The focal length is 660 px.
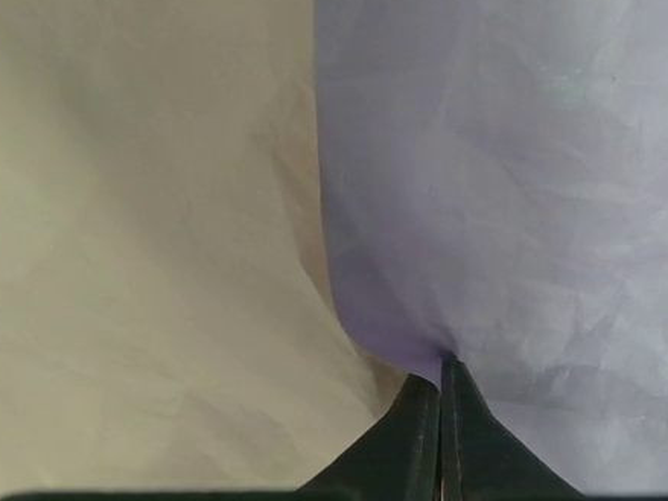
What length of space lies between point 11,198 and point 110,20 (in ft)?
0.167

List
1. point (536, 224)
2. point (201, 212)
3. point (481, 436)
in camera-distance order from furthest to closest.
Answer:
point (201, 212) → point (536, 224) → point (481, 436)

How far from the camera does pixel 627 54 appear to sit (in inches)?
4.08

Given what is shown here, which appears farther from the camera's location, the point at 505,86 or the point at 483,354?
the point at 483,354

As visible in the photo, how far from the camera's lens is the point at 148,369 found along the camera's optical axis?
17.1 cm

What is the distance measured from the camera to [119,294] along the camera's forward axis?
162mm

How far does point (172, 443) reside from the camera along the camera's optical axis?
6.98 inches

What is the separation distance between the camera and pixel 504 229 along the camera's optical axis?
124 millimetres

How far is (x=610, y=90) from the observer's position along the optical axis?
0.107 meters

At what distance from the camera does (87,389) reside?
0.180m

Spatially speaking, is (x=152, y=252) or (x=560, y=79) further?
(x=152, y=252)

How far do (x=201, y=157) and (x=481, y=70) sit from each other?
2.32 inches

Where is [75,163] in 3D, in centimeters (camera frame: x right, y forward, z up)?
(-5.3, 15.1, 1.8)

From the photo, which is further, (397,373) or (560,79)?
(397,373)

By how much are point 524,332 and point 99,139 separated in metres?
0.096

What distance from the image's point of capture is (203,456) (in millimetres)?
175

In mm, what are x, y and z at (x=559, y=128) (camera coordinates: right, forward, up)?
(40, 113, 22)

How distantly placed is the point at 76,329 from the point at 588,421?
0.124 meters

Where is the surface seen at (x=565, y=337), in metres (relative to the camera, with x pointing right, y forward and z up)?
(0.048, 0.129, -0.018)

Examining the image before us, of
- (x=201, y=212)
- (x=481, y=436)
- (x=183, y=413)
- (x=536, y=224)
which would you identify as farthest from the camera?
(x=183, y=413)

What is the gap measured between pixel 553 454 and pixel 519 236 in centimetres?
5.4

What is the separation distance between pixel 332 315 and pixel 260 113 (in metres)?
0.046

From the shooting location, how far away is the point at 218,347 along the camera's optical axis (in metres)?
0.161
